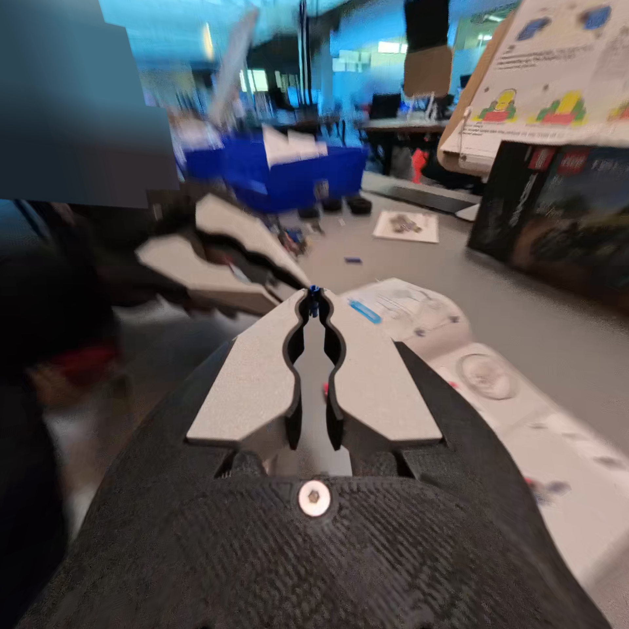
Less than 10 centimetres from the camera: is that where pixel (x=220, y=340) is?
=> No.
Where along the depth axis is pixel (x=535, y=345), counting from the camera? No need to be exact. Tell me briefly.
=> Around 25 centimetres.
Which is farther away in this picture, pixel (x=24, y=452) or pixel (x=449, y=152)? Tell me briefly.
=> Pixel (x=449, y=152) is more distant.
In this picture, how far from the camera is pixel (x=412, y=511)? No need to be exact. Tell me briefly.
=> Approximately 5 centimetres.
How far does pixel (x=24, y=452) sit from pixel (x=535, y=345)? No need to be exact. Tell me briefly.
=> My estimate is 40 centimetres.
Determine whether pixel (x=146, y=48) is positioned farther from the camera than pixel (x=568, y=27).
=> Yes.
